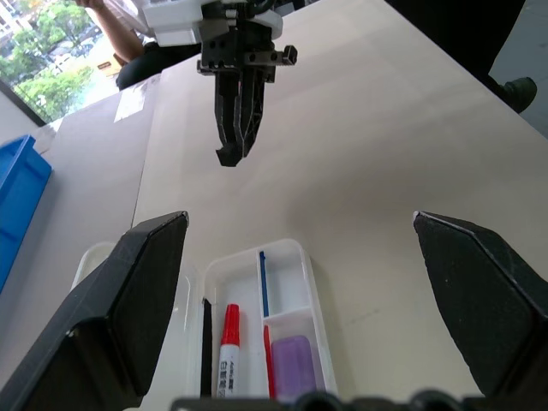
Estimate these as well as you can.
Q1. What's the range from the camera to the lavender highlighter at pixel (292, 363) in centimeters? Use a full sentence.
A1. Along the camera's viewing axis, the lavender highlighter at pixel (292, 363) is 21.0 centimetres out.

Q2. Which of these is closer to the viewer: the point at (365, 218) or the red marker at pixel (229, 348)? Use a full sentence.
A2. Between the point at (365, 218) and the red marker at pixel (229, 348), the lens is nearest to the red marker at pixel (229, 348).

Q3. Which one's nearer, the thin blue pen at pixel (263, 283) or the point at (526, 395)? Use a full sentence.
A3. When the thin blue pen at pixel (263, 283) and the point at (526, 395) are compared by distance to the camera, the closer is the point at (526, 395).

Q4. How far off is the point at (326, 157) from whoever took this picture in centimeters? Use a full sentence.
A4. Looking through the camera, the point at (326, 157) is about 33.5 centimetres away.

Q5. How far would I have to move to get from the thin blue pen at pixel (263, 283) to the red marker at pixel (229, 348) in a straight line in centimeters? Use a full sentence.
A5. The distance separating the thin blue pen at pixel (263, 283) and the red marker at pixel (229, 348) is roughly 5.3 centimetres.

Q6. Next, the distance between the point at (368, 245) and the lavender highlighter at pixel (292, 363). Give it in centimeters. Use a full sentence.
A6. As the crow flies, the point at (368, 245) to the lavender highlighter at pixel (292, 363) is 10.3 centimetres.

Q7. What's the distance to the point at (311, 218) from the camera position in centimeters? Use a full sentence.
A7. From the look of it, the point at (311, 218) is 29.3 centimetres from the camera.

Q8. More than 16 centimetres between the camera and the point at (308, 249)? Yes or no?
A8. Yes

